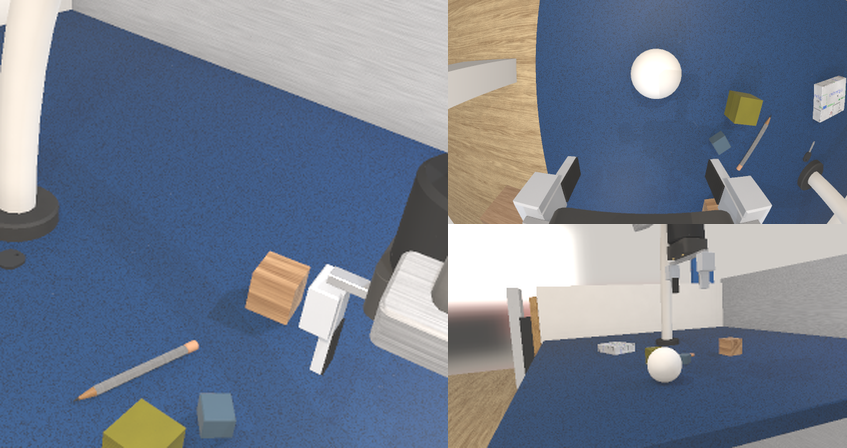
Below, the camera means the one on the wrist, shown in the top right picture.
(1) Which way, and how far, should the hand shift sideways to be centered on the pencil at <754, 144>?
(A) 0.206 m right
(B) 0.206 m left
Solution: (A)
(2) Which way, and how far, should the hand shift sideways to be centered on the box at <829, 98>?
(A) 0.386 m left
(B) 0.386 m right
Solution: (B)
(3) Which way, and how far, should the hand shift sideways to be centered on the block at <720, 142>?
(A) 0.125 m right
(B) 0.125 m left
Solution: (A)
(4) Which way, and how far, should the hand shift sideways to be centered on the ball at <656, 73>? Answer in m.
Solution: 0.015 m right
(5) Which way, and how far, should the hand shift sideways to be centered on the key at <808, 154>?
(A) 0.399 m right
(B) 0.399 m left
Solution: (A)
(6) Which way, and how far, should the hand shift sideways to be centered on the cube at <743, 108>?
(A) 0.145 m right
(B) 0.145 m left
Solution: (A)
